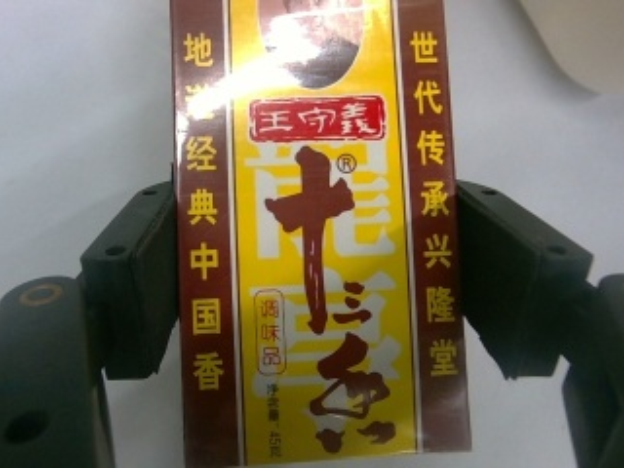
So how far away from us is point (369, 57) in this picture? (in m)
About 0.084 m
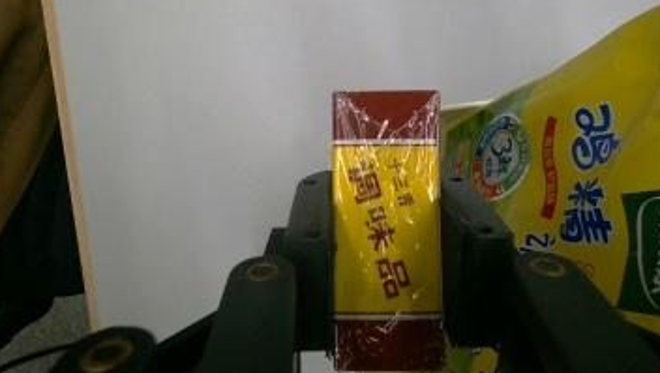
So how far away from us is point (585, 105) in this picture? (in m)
About 0.138 m
